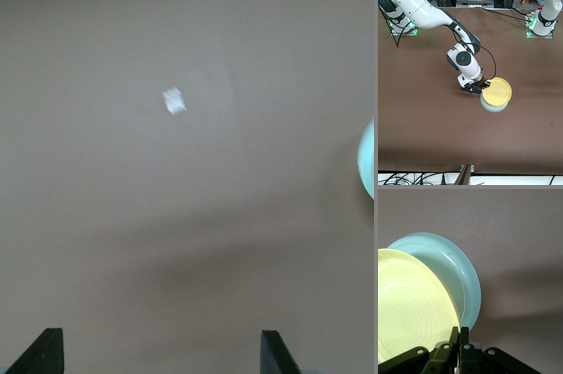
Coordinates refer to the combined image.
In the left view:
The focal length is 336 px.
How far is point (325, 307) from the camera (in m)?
0.560
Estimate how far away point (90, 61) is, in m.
0.513
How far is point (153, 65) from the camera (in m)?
0.510
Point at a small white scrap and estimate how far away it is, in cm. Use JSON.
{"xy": [174, 100], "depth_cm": 50.7}
